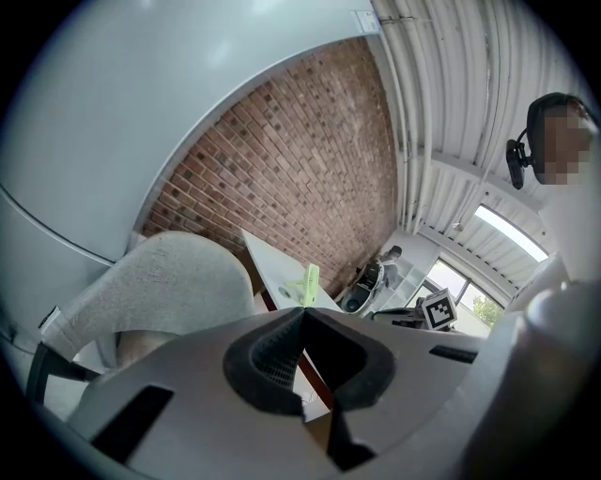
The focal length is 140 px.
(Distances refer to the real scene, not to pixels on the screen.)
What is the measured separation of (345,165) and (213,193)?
1047 millimetres

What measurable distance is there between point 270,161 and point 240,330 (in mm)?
903

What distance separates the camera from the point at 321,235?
4.780ft

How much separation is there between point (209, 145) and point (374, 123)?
4.587 ft

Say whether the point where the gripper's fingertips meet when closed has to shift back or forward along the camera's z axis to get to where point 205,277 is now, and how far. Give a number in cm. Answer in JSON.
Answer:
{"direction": "forward", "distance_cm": 17.2}

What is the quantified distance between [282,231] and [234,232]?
37.5cm

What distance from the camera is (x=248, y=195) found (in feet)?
2.71

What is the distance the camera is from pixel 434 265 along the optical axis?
238.6 centimetres

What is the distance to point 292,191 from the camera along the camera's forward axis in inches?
39.15

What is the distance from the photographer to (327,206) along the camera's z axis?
1.28 m

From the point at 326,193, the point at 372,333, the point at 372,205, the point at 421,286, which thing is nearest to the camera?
the point at 372,333

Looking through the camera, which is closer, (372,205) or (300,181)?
(300,181)

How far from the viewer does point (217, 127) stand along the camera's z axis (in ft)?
1.74

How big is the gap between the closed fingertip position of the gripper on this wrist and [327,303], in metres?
0.71

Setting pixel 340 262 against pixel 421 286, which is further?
pixel 421 286

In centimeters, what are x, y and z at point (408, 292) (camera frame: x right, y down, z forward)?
(197.2, 103.5, 222.4)

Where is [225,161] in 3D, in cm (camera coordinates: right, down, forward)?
(-41.1, -40.9, 65.1)

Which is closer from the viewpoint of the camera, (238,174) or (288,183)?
(238,174)

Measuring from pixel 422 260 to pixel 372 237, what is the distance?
1.33 meters

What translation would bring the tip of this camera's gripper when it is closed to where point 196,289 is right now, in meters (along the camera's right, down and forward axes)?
(-0.253, 0.065, 0.163)

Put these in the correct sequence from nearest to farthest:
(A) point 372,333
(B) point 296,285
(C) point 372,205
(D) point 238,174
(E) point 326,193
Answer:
(A) point 372,333, (B) point 296,285, (D) point 238,174, (E) point 326,193, (C) point 372,205

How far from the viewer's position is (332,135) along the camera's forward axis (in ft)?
3.01

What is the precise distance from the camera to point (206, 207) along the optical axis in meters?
0.71

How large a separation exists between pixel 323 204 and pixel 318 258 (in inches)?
26.32

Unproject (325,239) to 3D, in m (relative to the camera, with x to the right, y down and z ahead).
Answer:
(0.243, 0.015, 1.532)

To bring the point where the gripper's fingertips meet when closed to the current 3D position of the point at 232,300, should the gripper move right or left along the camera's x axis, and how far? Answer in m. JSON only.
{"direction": "left", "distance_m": 0.184}

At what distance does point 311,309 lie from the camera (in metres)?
0.10
